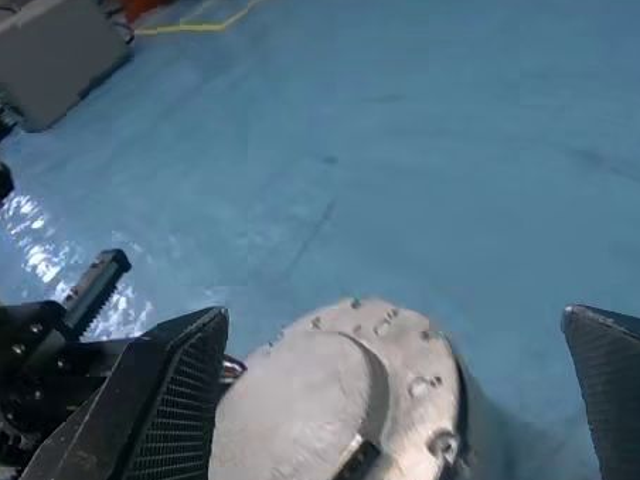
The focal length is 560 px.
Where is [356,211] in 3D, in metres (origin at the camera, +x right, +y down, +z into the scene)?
(0.020, -0.015, 0.301)

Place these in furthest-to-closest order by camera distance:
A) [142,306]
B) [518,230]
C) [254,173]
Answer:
[254,173]
[142,306]
[518,230]

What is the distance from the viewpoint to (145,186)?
1.513 feet

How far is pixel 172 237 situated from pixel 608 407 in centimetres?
32.6

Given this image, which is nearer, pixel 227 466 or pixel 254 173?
pixel 227 466

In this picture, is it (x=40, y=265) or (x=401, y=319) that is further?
(x=40, y=265)

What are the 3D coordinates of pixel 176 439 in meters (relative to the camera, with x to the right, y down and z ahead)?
(-0.020, 0.027, 0.075)

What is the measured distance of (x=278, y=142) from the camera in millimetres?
410

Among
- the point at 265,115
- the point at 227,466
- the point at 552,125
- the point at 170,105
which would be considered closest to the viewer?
the point at 227,466

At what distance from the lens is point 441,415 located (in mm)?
134

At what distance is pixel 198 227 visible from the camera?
368mm

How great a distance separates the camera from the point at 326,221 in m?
0.307

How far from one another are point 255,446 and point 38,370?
0.094m

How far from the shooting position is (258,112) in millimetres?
469

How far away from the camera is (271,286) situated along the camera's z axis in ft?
0.936

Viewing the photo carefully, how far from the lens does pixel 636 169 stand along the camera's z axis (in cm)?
23.2

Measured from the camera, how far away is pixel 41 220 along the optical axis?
514 mm

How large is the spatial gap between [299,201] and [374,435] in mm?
214

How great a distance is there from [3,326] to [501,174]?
22.1cm

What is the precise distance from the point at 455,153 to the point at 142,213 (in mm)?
244

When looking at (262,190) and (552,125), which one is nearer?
(552,125)

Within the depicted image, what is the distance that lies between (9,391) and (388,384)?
0.129 metres

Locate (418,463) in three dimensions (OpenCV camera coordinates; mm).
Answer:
(23, 52, 128)
